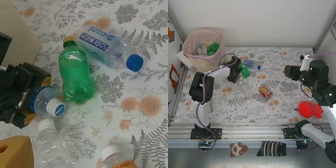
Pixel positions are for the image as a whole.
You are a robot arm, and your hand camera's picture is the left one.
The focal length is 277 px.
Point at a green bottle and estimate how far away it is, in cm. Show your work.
Position in the image: (74, 73)
Edge pixels: (59, 73), (89, 67)
Size in pixels = sqrt((89 - 59)**2 + (73 - 67)**2) = 31 px
Physical size ~ 6.4 cm
Distance from the camera = focal length * physical size / size in pixels = 277 * 6.4 / 31 = 57.2 cm
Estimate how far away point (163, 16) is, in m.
0.61
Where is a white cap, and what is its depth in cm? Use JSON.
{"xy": [58, 108], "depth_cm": 52.6}
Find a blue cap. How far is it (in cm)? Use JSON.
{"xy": [134, 63], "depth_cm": 52.5}
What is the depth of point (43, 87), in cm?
53.9
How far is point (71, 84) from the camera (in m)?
0.53
